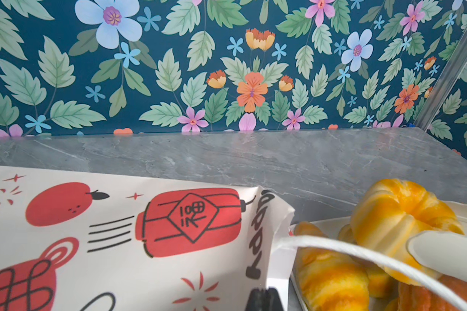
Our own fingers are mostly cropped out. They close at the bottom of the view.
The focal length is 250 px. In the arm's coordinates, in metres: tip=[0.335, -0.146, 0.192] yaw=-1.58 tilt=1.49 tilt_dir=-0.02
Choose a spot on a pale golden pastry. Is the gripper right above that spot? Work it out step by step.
Pale golden pastry: at (331, 278)
Spot straight below the gripper: below the picture
Error right in the picture: about 0.092 m
Error up in the picture: about 0.104 m
Picture right, in the arm's axes = (cos(yaw), sin(yaw)) = (cos(-1.58), sin(-1.58)) = (-0.009, -1.000)
Picture up, in the arm's axes = (-sin(yaw), cos(yaw)) = (1.000, -0.009)
Move = error right * picture right + error up * picture up = 0.092 * (-0.009, -1.000) + 0.104 * (1.000, -0.009) = (0.103, -0.093) m
New position = tip + move = (0.335, -0.146) + (0.103, -0.093) = (0.438, -0.239) m
Length of the move = sqrt(0.103^2 + (-0.093)^2) = 0.139 m
Lined up (within 0.02 m)? 0.139 >= 0.02, so no
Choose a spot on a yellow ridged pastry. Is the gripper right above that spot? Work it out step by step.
Yellow ridged pastry: at (397, 210)
Spot straight below the gripper: below the picture
Error right in the picture: about 0.122 m
Error up in the picture: about 0.107 m
Picture right, in the arm's axes = (cos(yaw), sin(yaw)) = (cos(-1.58), sin(-1.58)) = (-0.009, -1.000)
Picture up, in the arm's axes = (-sin(yaw), cos(yaw)) = (1.000, -0.009)
Move = error right * picture right + error up * picture up = 0.122 * (-0.009, -1.000) + 0.107 * (1.000, -0.009) = (0.106, -0.123) m
New position = tip + move = (0.335, -0.146) + (0.106, -0.123) = (0.441, -0.269) m
Length of the move = sqrt(0.106^2 + (-0.123)^2) = 0.162 m
Lined up (within 0.02 m)? 0.162 >= 0.02, so no
